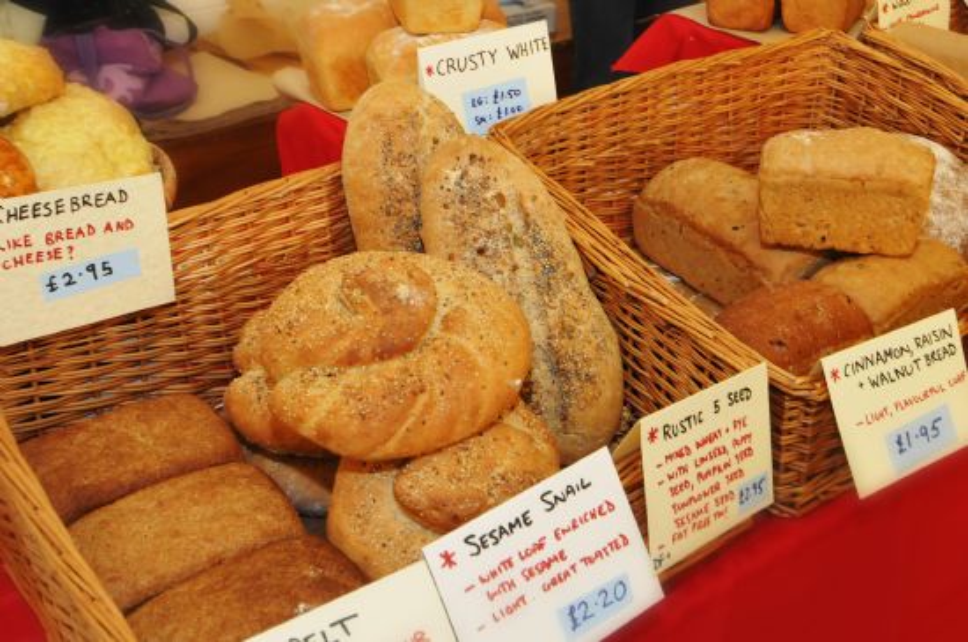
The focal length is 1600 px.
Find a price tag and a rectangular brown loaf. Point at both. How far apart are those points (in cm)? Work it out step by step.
Price tag: pixel (704, 465), depth ≈ 115.3 cm
Rectangular brown loaf: pixel (182, 530), depth ≈ 116.5 cm
Gap across the image ≈ 38.3 cm
Depth gap = 116.5 - 115.3 = 1.2 cm
Total distance = √(gap across the image² + depth gap²) = √(38.3² + 1.2²) = 38.3 cm
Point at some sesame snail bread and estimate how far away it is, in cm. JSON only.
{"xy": [381, 357], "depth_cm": 111.8}
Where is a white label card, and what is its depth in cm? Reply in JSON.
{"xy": [374, 614], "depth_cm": 99.0}
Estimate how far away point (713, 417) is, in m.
1.14
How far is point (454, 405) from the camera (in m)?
1.10
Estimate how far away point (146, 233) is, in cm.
126.1
